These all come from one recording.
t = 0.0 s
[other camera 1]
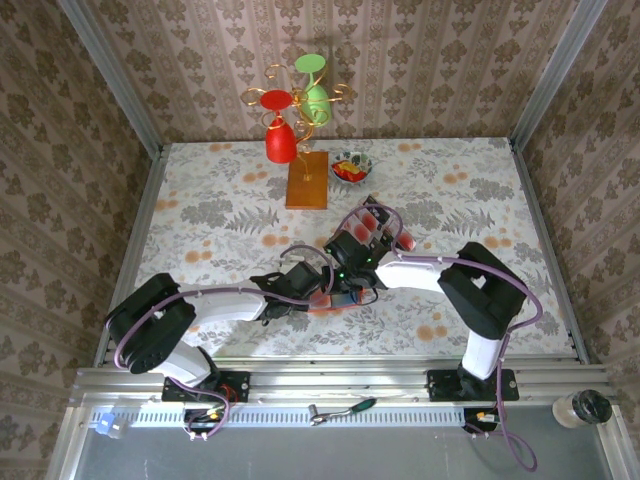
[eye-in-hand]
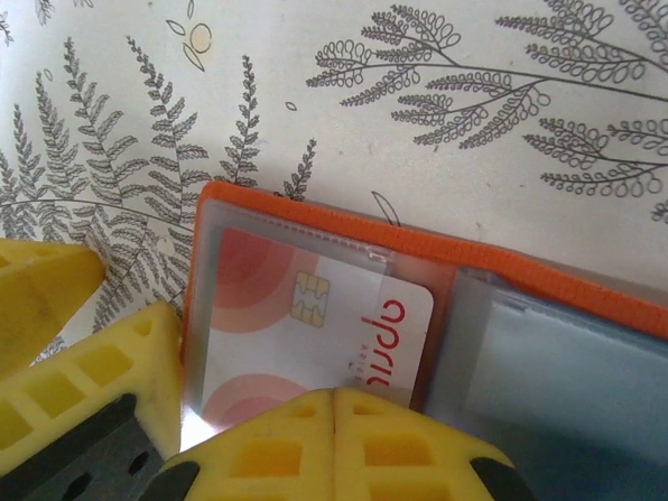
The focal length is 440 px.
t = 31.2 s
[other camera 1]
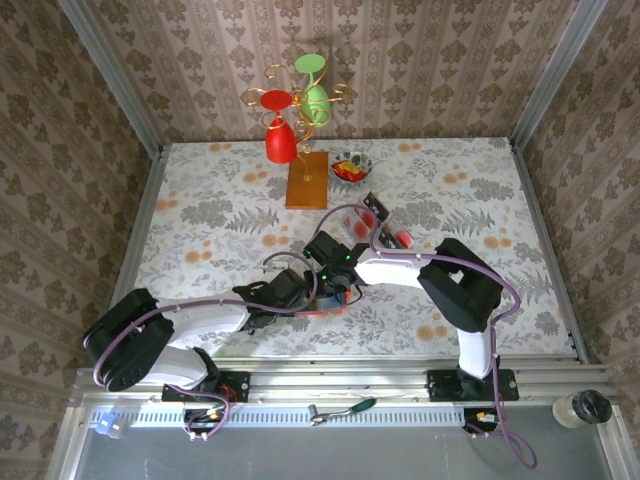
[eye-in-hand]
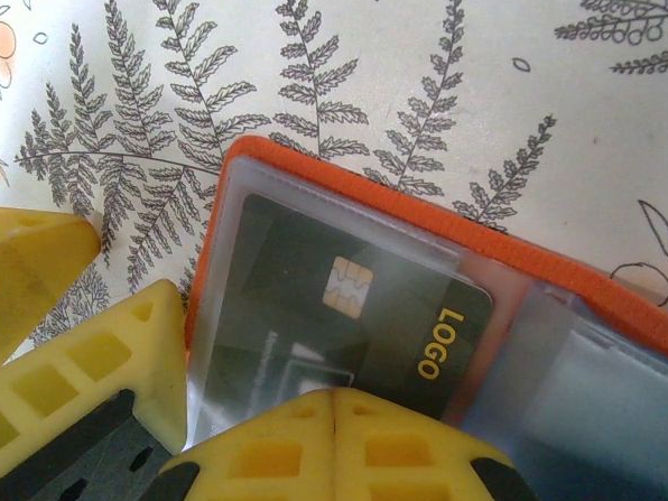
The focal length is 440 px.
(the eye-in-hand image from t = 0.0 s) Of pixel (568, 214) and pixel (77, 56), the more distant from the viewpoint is pixel (77, 56).
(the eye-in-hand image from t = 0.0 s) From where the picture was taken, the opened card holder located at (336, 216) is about 96mm away.
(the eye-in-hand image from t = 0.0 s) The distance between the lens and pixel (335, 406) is 81mm.
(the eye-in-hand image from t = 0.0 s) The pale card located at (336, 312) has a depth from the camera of 96mm.
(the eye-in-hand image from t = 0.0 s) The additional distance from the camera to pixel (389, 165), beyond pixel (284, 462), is 21mm.
